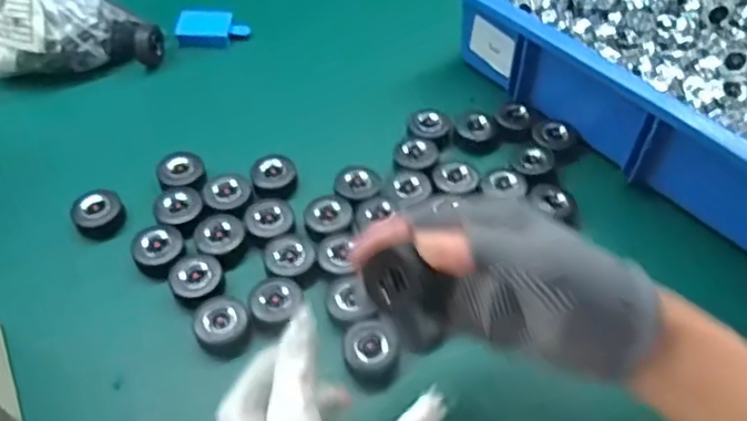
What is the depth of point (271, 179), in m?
0.523
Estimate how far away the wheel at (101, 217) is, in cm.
50.6
